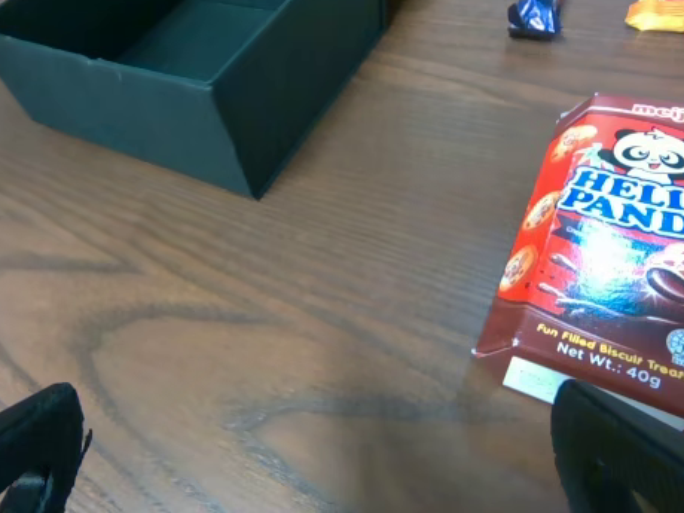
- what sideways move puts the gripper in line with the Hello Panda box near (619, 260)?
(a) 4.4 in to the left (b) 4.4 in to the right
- b
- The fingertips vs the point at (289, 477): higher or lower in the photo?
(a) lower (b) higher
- b
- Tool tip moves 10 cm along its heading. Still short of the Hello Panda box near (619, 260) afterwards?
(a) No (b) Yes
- a
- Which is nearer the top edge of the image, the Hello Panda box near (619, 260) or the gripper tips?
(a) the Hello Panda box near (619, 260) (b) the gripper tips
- a
